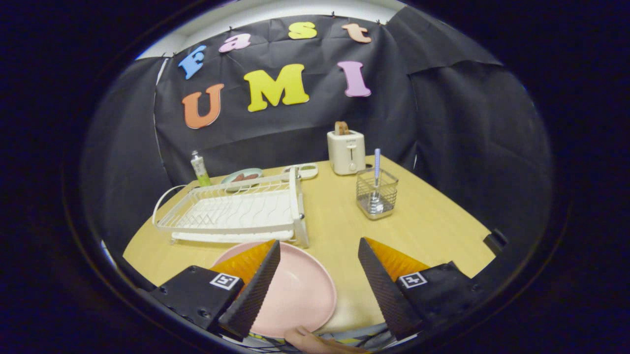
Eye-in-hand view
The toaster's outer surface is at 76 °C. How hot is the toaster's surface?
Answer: The toaster's outer surface is at 76 °C.
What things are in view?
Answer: There is a table with a white dish rack, a pink plate, a toaster with bread, a mesh holder with utensils and a bottle, plus colourful letters on a black curtain, a hand and two gripper fingers.
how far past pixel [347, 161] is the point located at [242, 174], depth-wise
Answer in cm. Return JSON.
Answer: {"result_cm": 13.3}
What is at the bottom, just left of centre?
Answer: It is a round pink plate, with part of a hand at its lower edge.
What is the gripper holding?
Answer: The gripper's jaws are open and it doesn't appear to be holding anything.
